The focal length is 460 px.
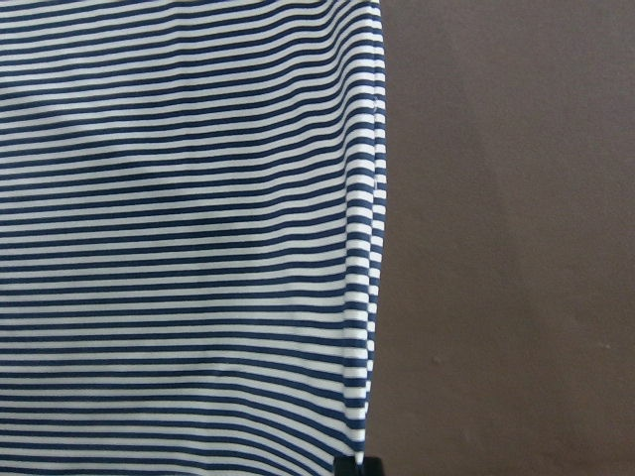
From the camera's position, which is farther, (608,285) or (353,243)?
(608,285)

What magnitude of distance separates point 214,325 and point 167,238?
47mm

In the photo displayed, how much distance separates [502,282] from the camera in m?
0.21

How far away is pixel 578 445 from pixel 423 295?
0.315 feet

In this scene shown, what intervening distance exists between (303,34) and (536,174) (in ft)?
0.41

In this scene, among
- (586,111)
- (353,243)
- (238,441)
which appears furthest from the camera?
(586,111)

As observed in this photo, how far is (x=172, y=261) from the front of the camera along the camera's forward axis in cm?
21.1

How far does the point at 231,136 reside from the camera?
21.7cm

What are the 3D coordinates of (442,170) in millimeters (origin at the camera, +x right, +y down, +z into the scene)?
(59, -32, 219)

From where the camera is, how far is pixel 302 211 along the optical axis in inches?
7.83

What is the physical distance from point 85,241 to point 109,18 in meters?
0.11

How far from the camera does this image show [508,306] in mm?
212

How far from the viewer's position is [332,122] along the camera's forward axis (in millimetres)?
200

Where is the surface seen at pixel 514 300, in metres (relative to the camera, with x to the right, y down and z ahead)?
(0.090, 0.030, 0.212)

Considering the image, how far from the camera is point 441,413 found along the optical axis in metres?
0.21

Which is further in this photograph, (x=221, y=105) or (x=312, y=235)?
(x=221, y=105)

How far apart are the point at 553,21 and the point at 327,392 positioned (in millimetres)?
197

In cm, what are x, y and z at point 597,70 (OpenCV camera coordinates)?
(12.9, -7.7, 21.2)

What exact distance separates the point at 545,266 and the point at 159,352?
0.589ft

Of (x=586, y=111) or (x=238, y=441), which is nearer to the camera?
(x=238, y=441)

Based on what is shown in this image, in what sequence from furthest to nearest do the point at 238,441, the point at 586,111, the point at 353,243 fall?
1. the point at 586,111
2. the point at 238,441
3. the point at 353,243

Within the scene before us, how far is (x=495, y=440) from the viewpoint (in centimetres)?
21.0

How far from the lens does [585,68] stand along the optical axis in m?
0.21
